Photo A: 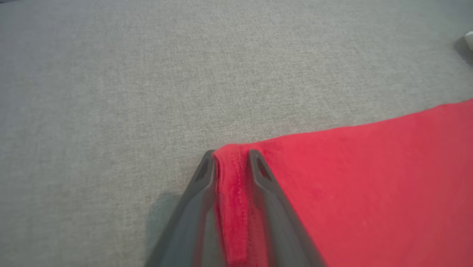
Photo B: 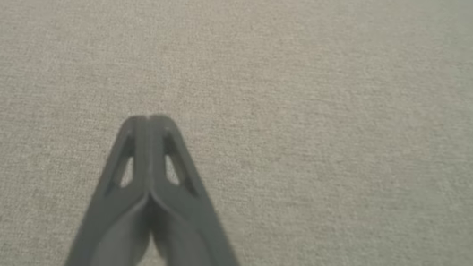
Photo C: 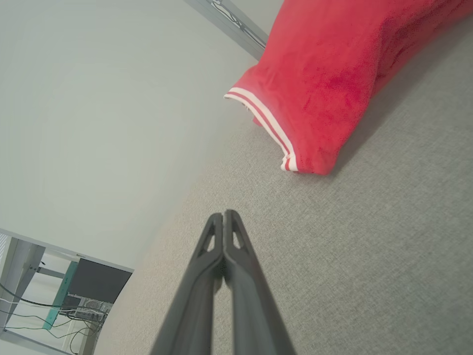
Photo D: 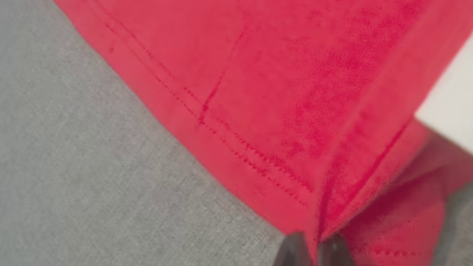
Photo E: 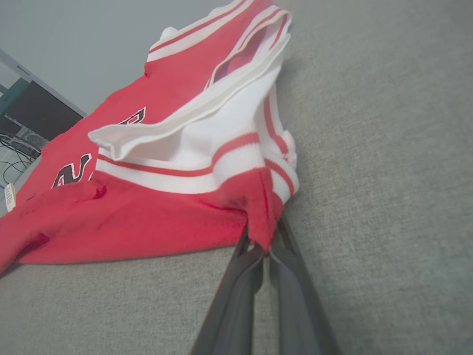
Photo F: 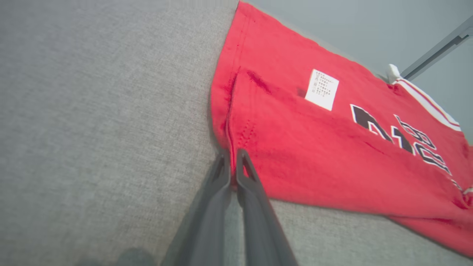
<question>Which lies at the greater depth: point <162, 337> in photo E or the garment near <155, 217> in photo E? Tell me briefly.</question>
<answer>The garment near <155, 217> in photo E is further away.</answer>
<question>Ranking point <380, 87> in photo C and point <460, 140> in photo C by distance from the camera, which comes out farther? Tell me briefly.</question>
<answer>Point <380, 87> in photo C.</answer>
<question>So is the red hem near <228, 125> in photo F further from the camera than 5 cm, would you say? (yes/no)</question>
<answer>Yes</answer>
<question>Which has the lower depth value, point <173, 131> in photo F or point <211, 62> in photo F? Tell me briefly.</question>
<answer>Looks like point <173, 131> in photo F.</answer>
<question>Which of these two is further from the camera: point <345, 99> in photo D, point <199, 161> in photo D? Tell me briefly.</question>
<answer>Point <199, 161> in photo D is the farther one.</answer>
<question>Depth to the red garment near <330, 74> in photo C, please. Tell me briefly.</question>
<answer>Estimated at 18.8 cm.</answer>
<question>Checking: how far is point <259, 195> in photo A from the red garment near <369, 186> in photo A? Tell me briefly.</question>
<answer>That's roughly 7.3 cm.</answer>
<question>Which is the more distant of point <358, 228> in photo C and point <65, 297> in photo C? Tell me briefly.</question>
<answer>My answer is point <65, 297> in photo C.</answer>
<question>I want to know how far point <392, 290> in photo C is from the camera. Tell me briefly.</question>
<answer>Maybe 14.2 cm.</answer>
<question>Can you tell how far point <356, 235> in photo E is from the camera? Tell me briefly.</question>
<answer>Around 8.5 cm.</answer>
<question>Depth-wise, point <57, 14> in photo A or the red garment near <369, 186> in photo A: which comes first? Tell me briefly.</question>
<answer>That's the red garment near <369, 186> in photo A.</answer>
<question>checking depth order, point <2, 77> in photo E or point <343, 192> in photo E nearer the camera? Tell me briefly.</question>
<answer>Point <343, 192> in photo E, by the look of it.</answer>
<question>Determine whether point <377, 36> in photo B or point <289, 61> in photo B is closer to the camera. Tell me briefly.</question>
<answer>point <289, 61> in photo B</answer>
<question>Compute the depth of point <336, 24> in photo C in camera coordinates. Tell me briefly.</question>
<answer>About 18.3 cm.</answer>
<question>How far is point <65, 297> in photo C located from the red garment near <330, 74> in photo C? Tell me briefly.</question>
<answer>approx 146.9 cm</answer>
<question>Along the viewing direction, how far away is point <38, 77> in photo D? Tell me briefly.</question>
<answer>26.3 cm from the camera.</answer>
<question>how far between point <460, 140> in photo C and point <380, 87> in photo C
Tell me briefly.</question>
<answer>It's about 7.8 cm.</answer>
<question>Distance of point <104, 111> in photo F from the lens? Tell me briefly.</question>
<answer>Approximately 10.3 cm.</answer>
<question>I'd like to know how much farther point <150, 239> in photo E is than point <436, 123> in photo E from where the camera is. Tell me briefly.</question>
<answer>By about 5.6 cm.</answer>
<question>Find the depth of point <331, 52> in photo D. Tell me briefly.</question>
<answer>The depth is 13.8 cm.</answer>
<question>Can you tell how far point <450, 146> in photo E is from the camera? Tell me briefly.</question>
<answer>That's 7.9 cm.</answer>
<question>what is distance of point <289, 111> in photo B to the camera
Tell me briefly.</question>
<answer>I'd say 28.1 cm.</answer>
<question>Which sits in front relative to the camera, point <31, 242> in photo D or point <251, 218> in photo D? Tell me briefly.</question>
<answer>Pretty sure it's point <251, 218> in photo D.</answer>
